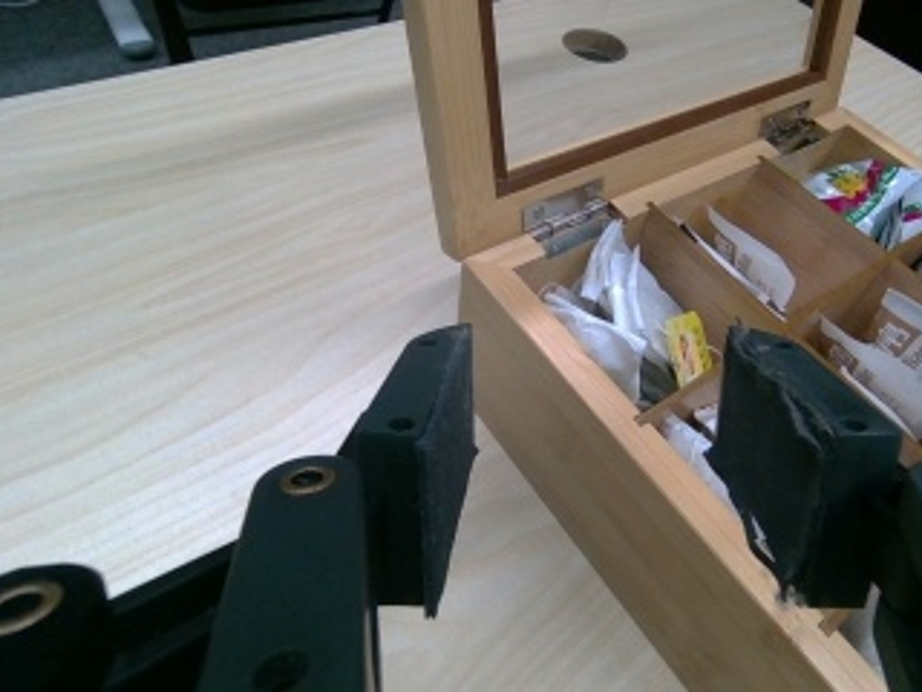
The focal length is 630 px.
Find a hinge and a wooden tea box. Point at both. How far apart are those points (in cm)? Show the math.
Hinge: at (566, 220), depth ≈ 23.1 cm
Wooden tea box: at (620, 105), depth ≈ 23.8 cm
Difference in the image plane ≈ 5.0 cm
Depth difference = 23.8 - 23.1 = 0.7 cm
Distance = sqrt(difference in the image plane^2 + depth difference^2) = sqrt(5.0^2 + 0.7^2) = 5.0 cm
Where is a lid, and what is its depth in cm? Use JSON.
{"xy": [583, 93], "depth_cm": 22.7}
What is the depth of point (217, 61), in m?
0.383
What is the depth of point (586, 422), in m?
0.188
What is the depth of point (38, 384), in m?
0.238
